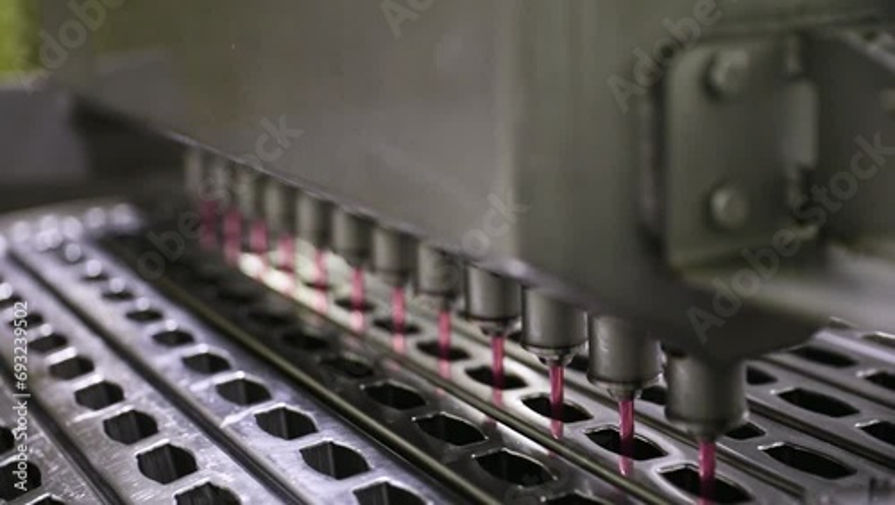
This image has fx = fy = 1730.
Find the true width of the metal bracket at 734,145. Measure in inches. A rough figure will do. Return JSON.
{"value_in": 3}
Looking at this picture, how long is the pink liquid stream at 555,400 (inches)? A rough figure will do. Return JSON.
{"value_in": 2}
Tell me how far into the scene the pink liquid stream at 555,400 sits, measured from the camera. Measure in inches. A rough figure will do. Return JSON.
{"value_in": 44}
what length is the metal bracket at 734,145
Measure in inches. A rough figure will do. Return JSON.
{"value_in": 4}
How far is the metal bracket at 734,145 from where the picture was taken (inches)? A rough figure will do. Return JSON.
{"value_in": 32}
